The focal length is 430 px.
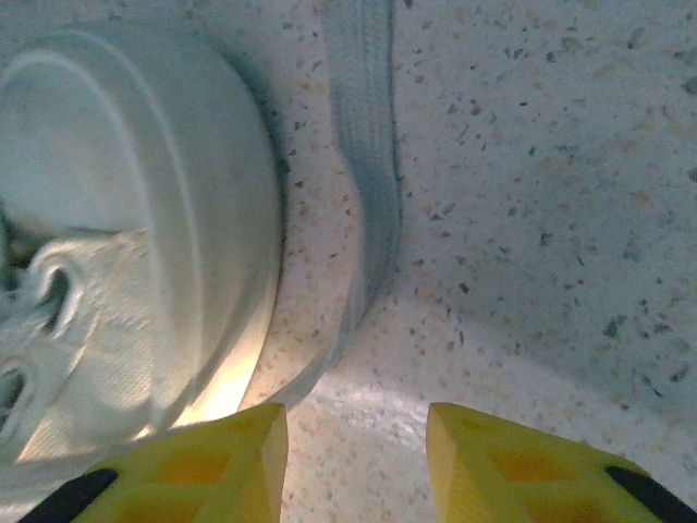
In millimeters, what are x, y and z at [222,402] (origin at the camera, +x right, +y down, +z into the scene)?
(-39, 42, 131)

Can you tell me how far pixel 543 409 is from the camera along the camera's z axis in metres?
0.11

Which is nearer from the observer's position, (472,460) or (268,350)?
(472,460)

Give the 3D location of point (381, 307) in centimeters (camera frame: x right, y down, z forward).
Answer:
(0.9, 1.2, 12.4)

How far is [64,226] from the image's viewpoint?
0.10m

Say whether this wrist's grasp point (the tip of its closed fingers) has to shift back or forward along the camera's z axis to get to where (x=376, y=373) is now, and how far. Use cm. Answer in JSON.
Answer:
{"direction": "forward", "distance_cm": 3.5}

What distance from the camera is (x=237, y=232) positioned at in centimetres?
11.7

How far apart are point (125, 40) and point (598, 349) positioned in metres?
0.14

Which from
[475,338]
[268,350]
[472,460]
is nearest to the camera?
[472,460]

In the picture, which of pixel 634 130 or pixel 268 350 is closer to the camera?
pixel 634 130

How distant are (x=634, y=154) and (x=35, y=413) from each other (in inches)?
6.06

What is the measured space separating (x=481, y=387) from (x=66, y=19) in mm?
203

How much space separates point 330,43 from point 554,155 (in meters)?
0.07

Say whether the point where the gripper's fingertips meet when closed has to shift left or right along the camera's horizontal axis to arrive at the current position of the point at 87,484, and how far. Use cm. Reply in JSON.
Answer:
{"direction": "left", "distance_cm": 3.9}

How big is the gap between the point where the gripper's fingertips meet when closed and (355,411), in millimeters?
42

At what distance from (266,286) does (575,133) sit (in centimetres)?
9.2

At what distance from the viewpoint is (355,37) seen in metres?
0.11

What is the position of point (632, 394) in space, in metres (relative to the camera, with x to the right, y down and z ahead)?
(0.066, 0.030, 0.098)

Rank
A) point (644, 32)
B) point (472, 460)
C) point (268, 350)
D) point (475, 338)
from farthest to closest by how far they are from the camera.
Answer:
1. point (268, 350)
2. point (475, 338)
3. point (644, 32)
4. point (472, 460)

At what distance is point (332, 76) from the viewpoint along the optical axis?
11.9 centimetres

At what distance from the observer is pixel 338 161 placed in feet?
0.40

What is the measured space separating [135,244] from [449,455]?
0.08 meters

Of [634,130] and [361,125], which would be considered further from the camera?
[361,125]

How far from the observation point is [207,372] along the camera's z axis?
119 millimetres

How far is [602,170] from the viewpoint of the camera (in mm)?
94

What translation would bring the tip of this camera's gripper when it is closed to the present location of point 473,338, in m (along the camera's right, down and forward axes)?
(0.031, -0.015, 0.020)

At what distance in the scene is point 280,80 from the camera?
0.417 ft
